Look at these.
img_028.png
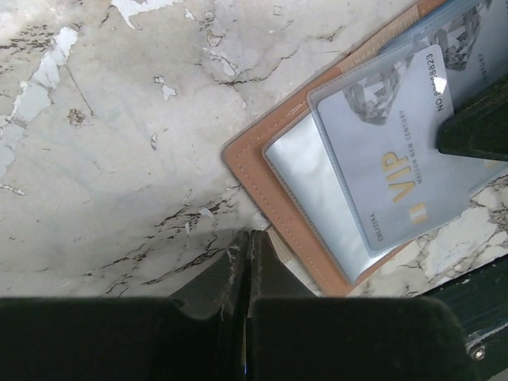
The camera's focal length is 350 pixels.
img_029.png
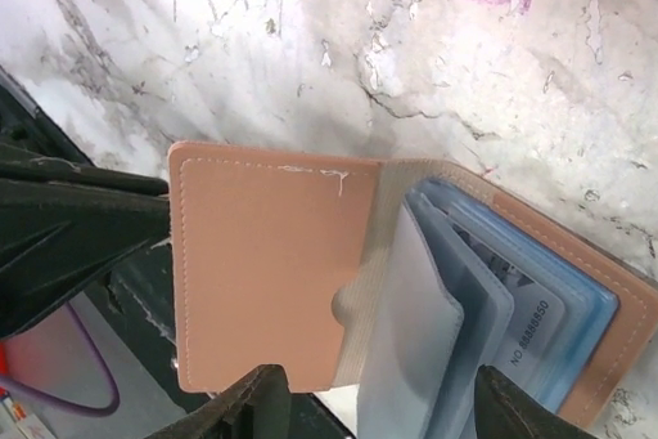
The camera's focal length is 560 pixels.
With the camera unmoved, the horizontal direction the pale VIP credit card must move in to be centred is left.
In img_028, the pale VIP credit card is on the right.
